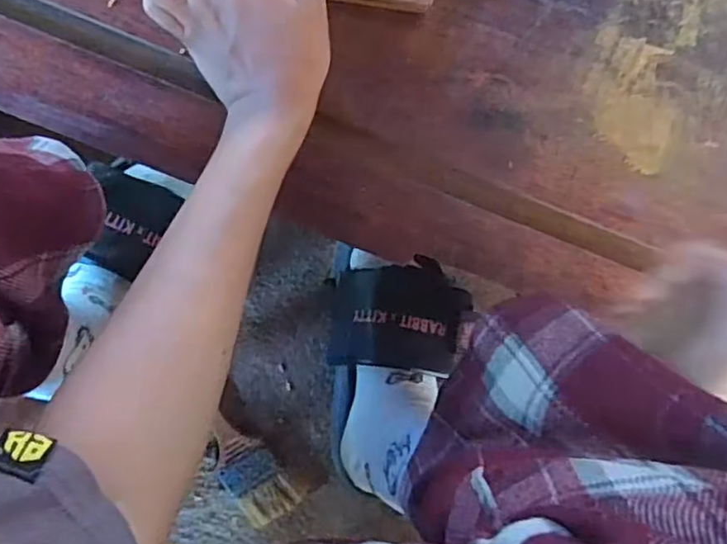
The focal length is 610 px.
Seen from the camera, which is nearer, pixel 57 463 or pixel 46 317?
pixel 57 463

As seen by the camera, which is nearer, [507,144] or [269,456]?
[507,144]

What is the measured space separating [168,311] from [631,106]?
1.075 ft

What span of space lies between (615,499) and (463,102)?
25.8 cm

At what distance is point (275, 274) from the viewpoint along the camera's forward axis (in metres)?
0.578

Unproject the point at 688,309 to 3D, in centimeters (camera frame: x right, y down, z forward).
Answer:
(16.4, 1.7, 33.4)

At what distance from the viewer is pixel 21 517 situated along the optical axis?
8.01 inches

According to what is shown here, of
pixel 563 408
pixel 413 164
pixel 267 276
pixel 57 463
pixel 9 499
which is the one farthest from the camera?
pixel 267 276

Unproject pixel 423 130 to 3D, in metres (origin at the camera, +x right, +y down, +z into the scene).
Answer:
(0.039, -0.095, 0.404)

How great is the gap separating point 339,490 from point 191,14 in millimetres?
480

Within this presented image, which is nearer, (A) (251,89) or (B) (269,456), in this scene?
(A) (251,89)

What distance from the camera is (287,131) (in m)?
0.338

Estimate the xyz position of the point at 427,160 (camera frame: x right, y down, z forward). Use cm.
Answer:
(4.2, -7.5, 40.8)

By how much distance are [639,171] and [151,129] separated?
1.061ft

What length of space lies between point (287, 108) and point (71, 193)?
13.1 cm

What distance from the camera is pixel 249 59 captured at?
331mm

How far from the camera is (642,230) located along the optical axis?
1.408 feet

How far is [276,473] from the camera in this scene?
0.603m

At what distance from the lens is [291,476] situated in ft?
2.031

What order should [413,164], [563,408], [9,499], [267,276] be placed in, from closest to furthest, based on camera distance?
[9,499]
[563,408]
[413,164]
[267,276]

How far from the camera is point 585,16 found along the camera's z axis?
1.321ft

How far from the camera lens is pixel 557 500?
244 millimetres

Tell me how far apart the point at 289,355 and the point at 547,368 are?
29.7cm
